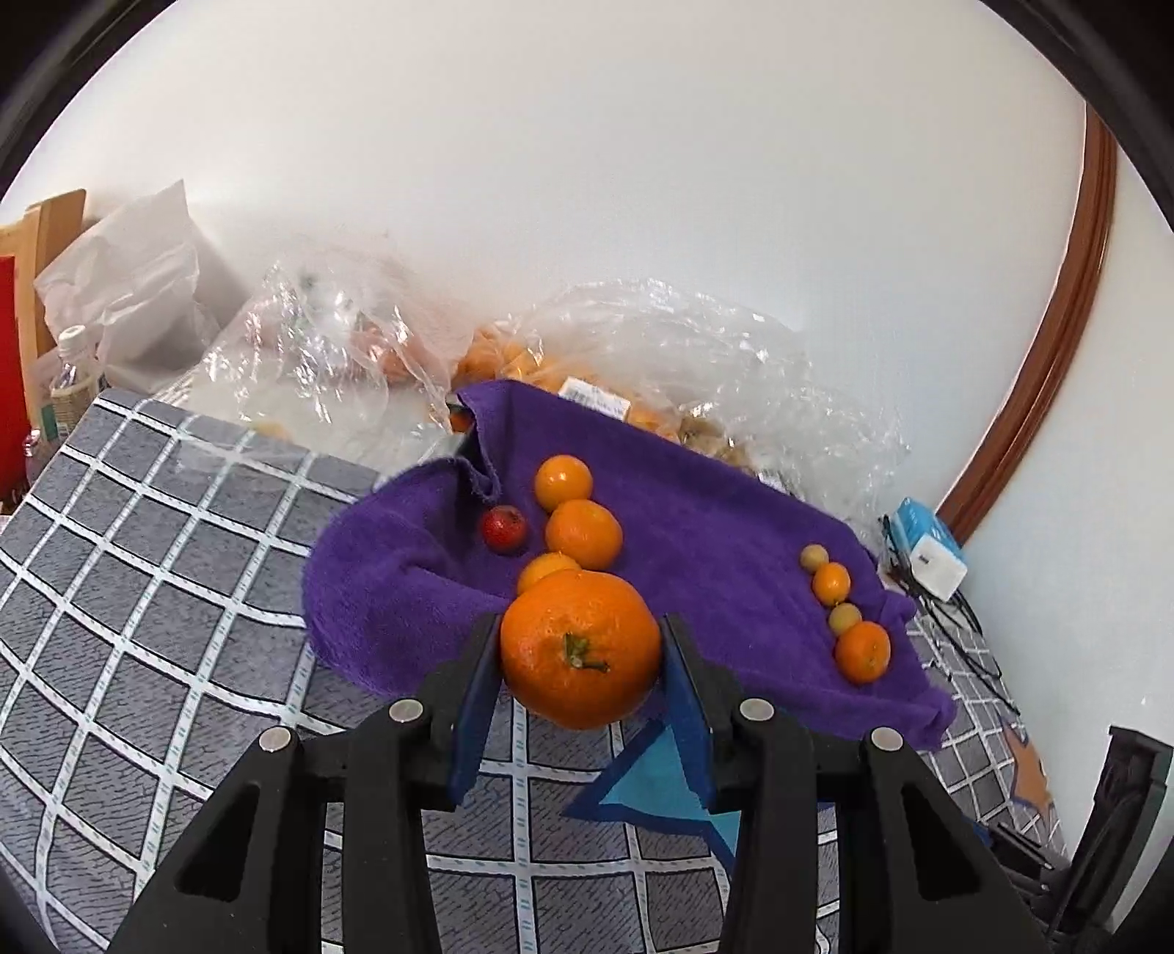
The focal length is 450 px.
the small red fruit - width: 2.3cm.
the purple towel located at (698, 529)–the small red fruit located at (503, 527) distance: 15.8cm.
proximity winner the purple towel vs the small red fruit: The small red fruit.
